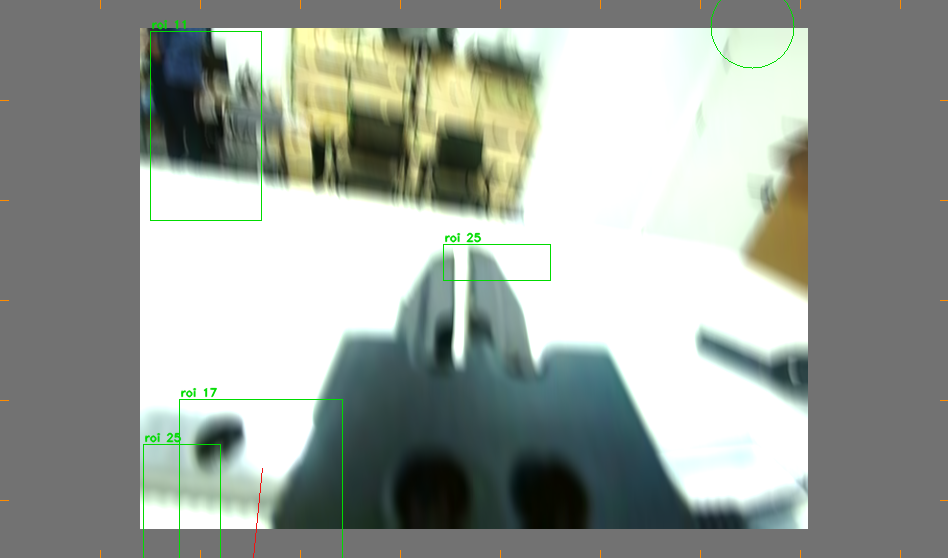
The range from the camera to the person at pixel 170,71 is 1.93 m.
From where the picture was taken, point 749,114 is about 1.87 m away.
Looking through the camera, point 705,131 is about 2.20 m away.
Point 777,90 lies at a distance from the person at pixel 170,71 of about 3.79 m.
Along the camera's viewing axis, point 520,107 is 2.80 m out.
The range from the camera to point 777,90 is 1.70 m.
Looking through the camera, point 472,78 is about 2.81 m away.
